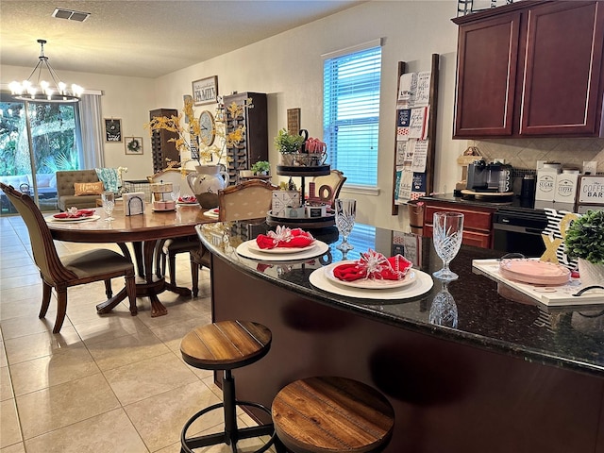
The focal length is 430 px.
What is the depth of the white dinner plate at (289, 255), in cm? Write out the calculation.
Endpoints: (235, 250), (327, 251)
Actual size ~ 34.2 cm
Size in the image = sqrt((327 - 235)**2 + (251 - 250)**2) = 92 px
Depth = focal length * actual size / size in the image = 430 * 34.2 / 92 = 159.8 cm
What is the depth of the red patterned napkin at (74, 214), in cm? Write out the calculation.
Endpoints: (54, 214), (94, 214)
Actual size ~ 31.1 cm
Size in the image = 94 - 54 = 40 px
Depth = focal length * actual size / size in the image = 430 * 31.1 / 40 = 334.3 cm
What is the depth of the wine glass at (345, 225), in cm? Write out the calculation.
Endpoints: (345, 199), (345, 258)
Actual size ~ 24.0 cm
Size in the image = 258 - 199 = 59 px
Depth = focal length * actual size / size in the image = 430 * 24.0 / 59 = 174.9 cm
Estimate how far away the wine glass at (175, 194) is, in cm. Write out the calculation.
Endpoints: (177, 184), (175, 202)
Actual size ~ 17.4 cm
Size in the image = sqrt((177 - 175)**2 + (202 - 184)**2) = 18 px
Depth = focal length * actual size / size in the image = 430 * 17.4 / 18 = 415.7 cm
